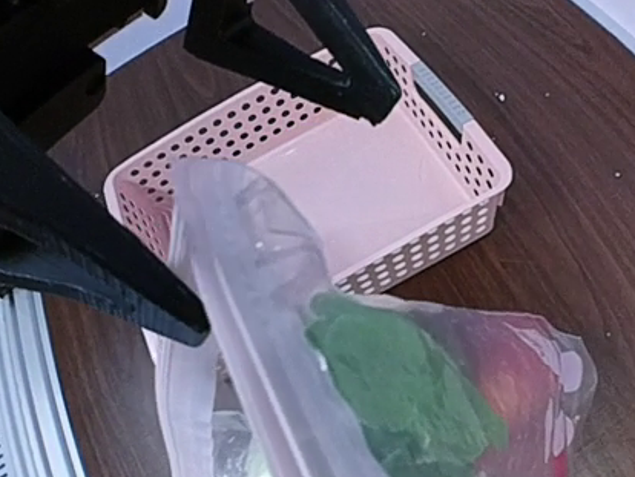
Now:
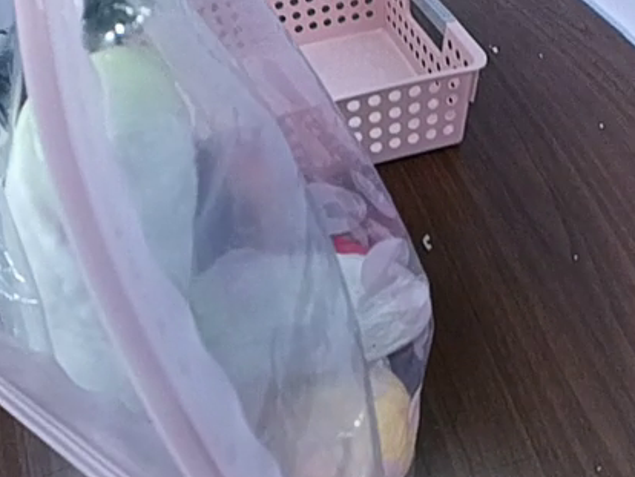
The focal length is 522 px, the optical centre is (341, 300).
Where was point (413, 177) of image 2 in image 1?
[454, 277]
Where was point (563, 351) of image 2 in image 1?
[605, 428]
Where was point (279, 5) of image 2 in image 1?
[281, 100]
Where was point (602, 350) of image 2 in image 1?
out of view
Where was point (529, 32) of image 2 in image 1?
[531, 65]
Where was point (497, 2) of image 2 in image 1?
[491, 28]
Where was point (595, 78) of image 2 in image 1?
[604, 113]
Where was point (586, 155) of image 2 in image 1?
[607, 216]
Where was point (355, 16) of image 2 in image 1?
hidden
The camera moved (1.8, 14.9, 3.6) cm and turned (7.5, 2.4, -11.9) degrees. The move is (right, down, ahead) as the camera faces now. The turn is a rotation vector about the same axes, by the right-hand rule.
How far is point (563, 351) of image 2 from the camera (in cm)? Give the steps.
In image 1: (605, 428)
Lens distortion: too large to triangulate
Estimated depth ≈ 31.0 cm
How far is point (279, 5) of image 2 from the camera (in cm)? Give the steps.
In image 1: (281, 100)
Lens distortion: too large to triangulate
Estimated depth ≈ 44.4 cm
